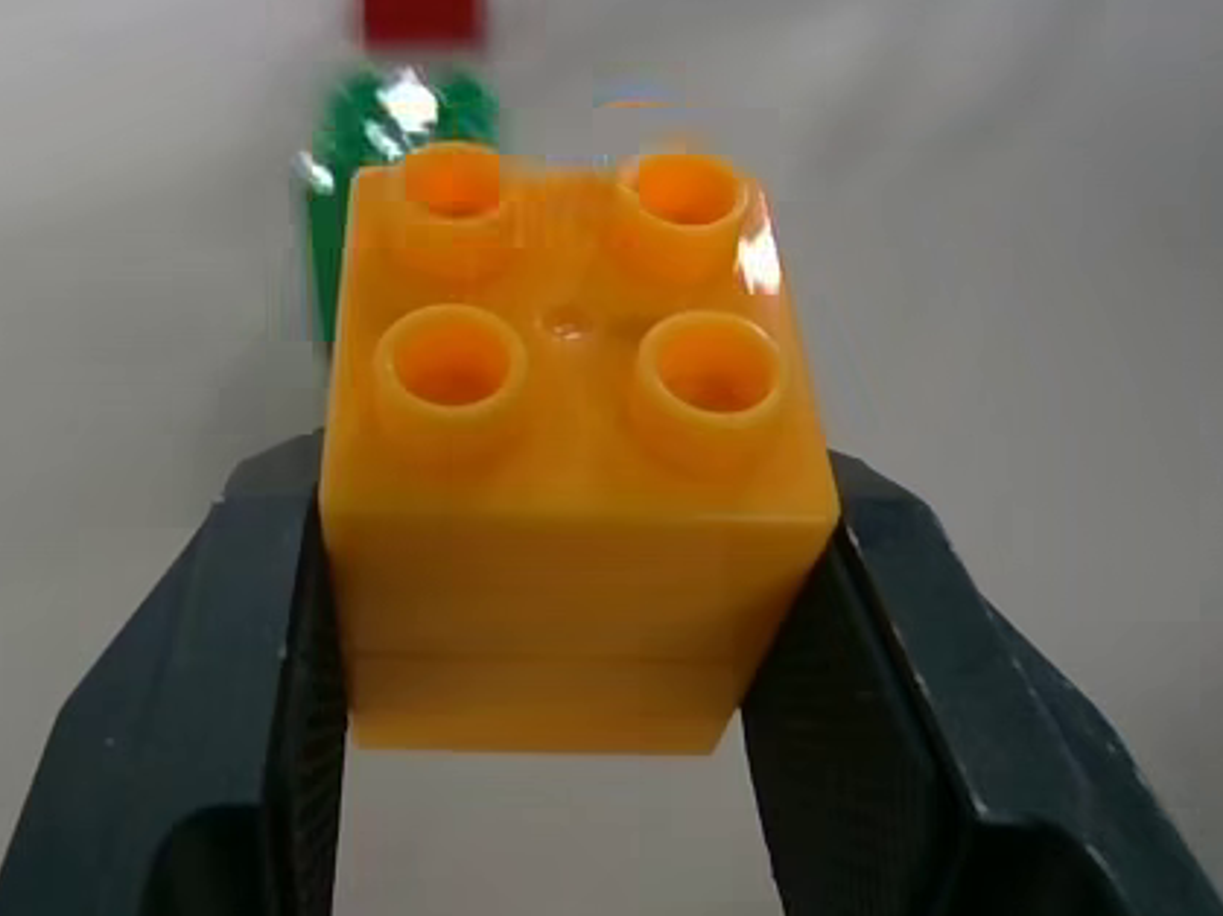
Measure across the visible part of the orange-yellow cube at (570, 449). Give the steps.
Physical size ≈ 3.3 cm
Edge pixels: (326, 443), (825, 456)
Size in the image = √((825 − 326)² + (456 − 443)²) = 499 px
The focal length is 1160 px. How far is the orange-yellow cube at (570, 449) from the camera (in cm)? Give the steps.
Depth = focal length × physical size ÷ size in the image = 1160 × 3.3 ÷ 499 = 7.7 cm
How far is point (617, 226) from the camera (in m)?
0.086
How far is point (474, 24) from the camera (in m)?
0.274
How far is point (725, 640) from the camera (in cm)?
8.2
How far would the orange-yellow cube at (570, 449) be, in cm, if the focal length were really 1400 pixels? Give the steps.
Depth = focal length × physical size ÷ size in the image = 1400 × 3.3 ÷ 499 = 9.3 cm
